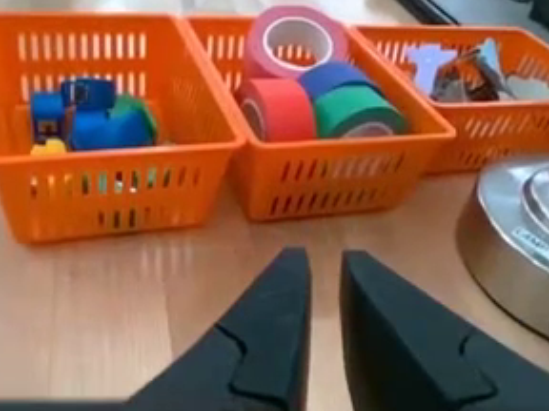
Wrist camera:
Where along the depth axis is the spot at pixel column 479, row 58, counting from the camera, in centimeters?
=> 40.4
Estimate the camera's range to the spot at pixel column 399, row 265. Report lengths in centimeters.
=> 31.5
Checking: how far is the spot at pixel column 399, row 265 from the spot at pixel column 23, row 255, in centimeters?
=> 18.0
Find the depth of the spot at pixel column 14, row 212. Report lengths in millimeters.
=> 264
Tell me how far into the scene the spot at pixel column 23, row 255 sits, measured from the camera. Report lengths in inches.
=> 10.9
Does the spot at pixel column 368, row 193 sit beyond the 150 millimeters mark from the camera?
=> yes
